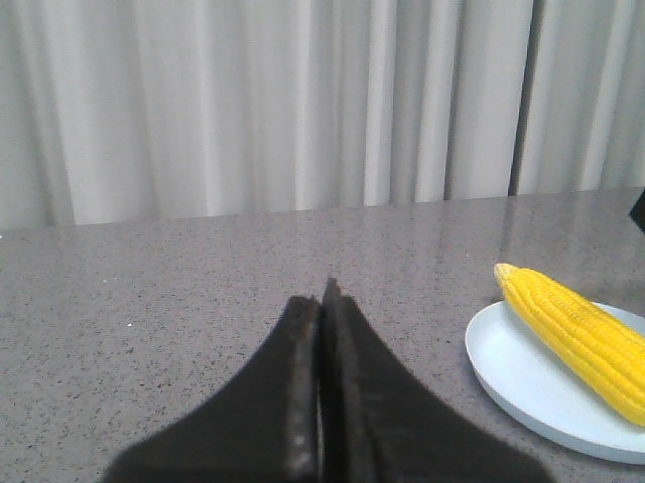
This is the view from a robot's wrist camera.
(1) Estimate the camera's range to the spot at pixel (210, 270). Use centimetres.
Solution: 56.6
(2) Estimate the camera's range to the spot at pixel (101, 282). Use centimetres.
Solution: 54.1
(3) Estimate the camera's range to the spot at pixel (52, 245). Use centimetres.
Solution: 63.6
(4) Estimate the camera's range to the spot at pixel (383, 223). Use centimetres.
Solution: 69.7
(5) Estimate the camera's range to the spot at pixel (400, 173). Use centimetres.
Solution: 78.0
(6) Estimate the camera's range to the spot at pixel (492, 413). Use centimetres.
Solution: 35.1
